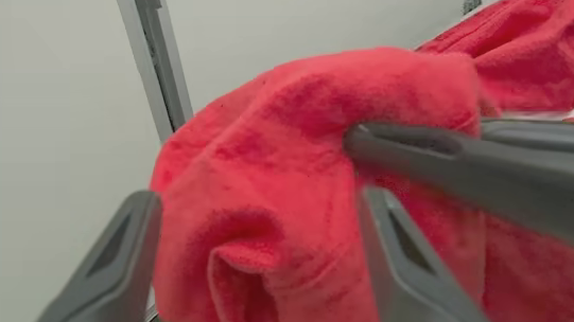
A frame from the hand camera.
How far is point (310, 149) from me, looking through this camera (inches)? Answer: about 5.4 in
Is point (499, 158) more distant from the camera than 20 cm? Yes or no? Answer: no
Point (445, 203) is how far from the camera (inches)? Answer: about 5.2 in
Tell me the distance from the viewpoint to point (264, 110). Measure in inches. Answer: about 5.3 in
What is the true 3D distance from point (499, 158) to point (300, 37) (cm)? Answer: about 85.7 cm
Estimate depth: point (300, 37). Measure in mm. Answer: about 944 mm
